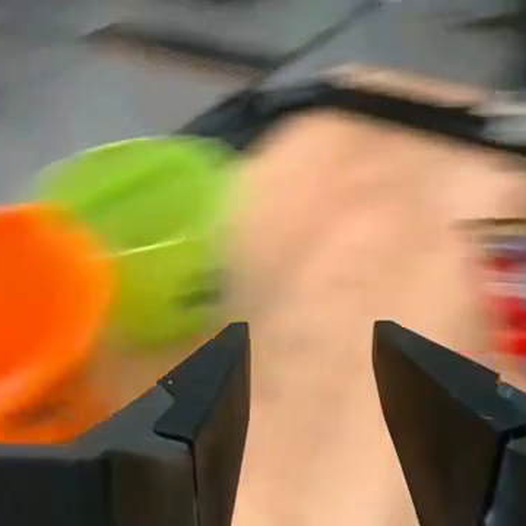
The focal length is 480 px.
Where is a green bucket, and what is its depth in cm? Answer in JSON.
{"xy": [142, 187], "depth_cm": 42.1}
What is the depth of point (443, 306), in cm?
42.2
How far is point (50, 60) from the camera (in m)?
3.116
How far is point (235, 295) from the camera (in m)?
0.432
